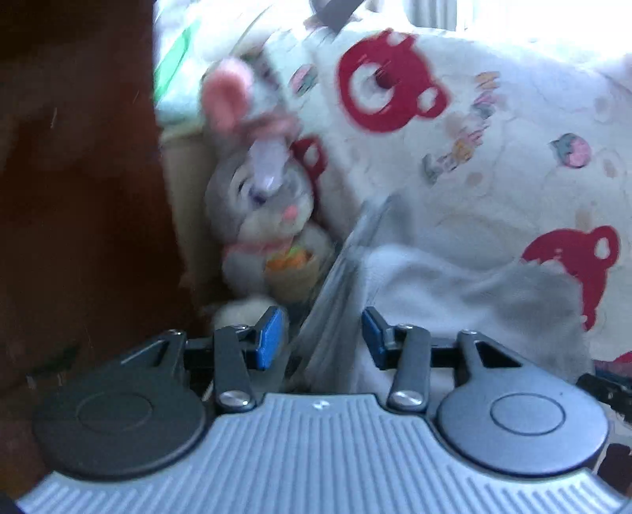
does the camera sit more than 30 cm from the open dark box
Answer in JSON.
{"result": null}

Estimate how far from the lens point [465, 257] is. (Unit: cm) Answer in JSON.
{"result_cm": 49.4}

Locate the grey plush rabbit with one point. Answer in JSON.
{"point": [265, 213]}

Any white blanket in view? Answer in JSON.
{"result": true}

